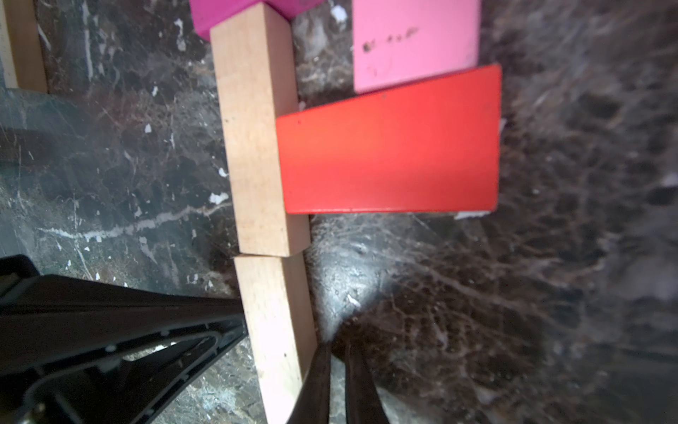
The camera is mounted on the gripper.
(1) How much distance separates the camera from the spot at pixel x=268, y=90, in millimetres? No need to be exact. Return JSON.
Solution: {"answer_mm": 76}
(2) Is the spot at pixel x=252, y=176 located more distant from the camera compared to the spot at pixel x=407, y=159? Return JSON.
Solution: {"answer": true}
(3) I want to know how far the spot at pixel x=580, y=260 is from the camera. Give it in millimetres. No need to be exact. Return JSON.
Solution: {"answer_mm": 60}
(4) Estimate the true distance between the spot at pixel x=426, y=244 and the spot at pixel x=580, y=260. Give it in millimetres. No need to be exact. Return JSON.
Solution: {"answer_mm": 37}
